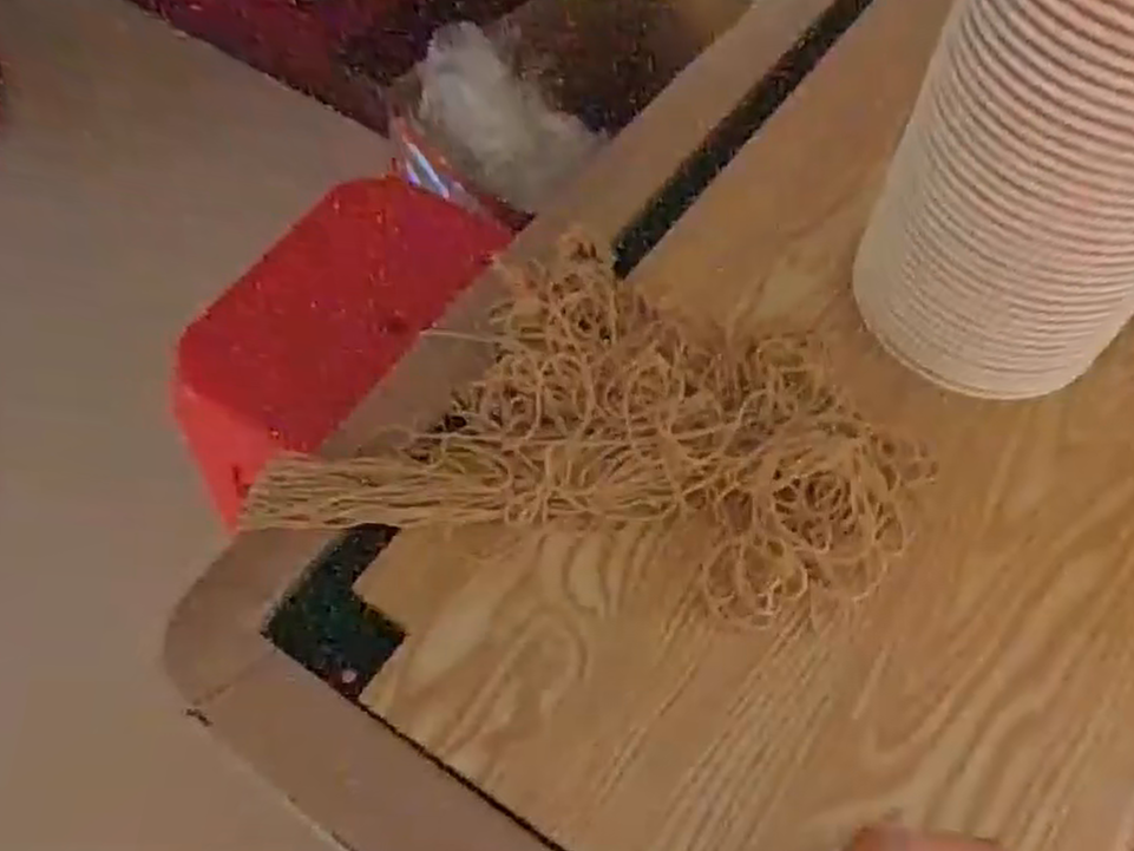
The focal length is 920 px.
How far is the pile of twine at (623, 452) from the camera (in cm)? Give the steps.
Edge pixels: (267, 469), (874, 575)
Physical size ≈ 34.3 cm
Size in the image = sqrt((874 - 267)^2 + (575 - 469)^2) = 616 px
Depth = focal length * physical size / size in the image = 920 * 34.3 / 616 = 51.2 cm
